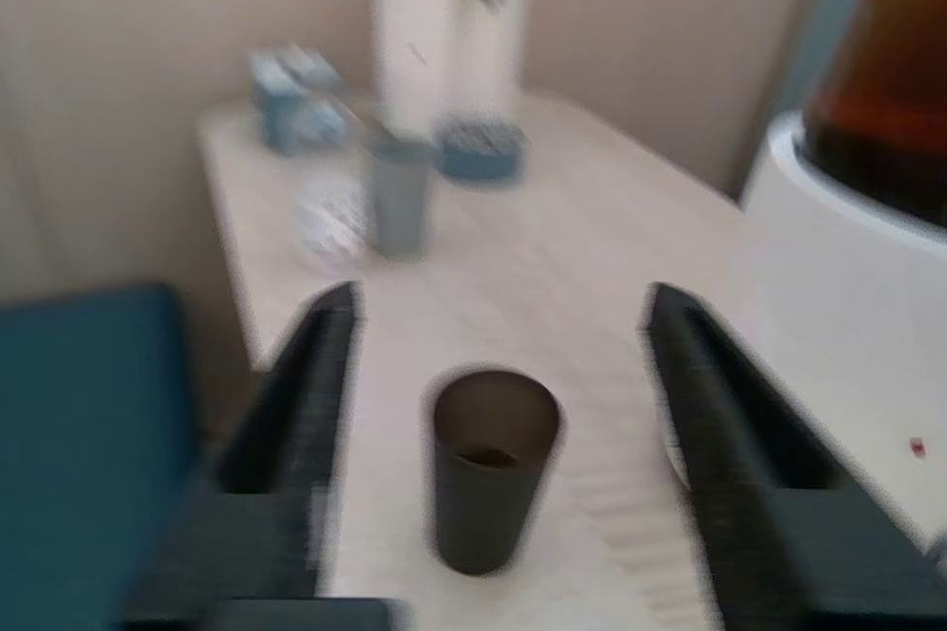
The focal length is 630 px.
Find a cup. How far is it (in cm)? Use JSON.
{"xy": [490, 471], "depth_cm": 32.0}
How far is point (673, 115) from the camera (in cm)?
146.7
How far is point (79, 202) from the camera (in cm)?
106.8
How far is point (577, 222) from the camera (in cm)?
78.8
